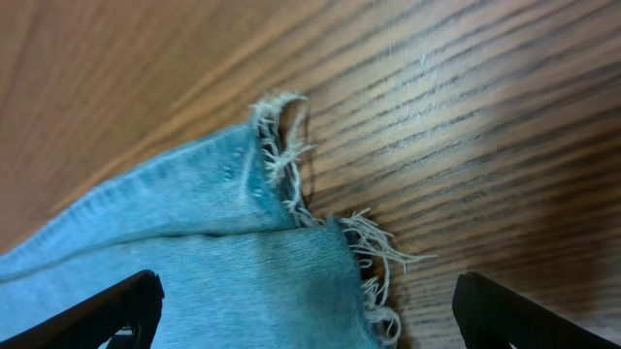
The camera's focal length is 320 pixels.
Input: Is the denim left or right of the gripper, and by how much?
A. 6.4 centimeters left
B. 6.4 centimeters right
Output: A.
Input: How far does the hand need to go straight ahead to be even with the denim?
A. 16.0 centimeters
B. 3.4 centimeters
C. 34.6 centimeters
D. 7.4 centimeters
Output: D.
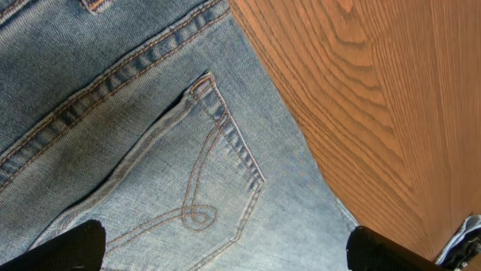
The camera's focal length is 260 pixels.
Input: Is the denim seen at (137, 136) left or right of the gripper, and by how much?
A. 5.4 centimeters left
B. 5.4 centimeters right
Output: A.
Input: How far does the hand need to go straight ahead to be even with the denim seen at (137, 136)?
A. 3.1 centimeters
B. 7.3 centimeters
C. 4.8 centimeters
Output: B.
